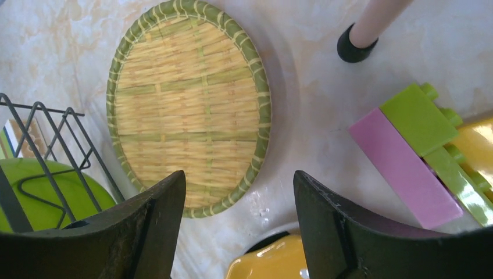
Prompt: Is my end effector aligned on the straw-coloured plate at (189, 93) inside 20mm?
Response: no

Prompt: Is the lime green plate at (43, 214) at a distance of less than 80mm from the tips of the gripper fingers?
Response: no

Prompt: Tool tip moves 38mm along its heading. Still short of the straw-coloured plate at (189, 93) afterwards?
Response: yes

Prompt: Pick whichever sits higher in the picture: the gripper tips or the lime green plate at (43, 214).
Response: the gripper tips

